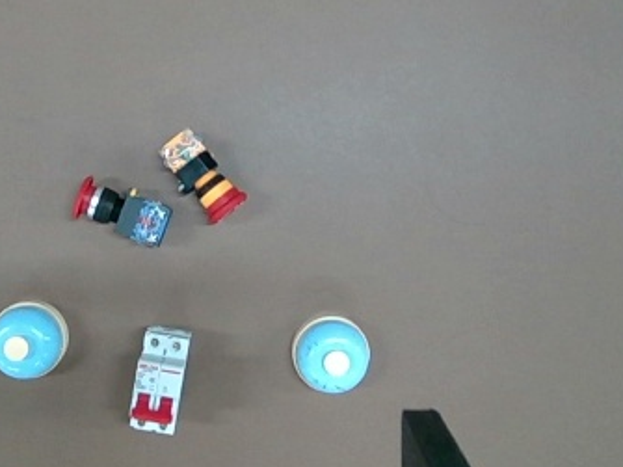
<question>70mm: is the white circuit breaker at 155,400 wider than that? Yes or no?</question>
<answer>No.</answer>
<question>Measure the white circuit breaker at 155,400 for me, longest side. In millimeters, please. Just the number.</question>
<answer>77</answer>
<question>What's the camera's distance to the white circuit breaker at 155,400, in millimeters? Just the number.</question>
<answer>546</answer>
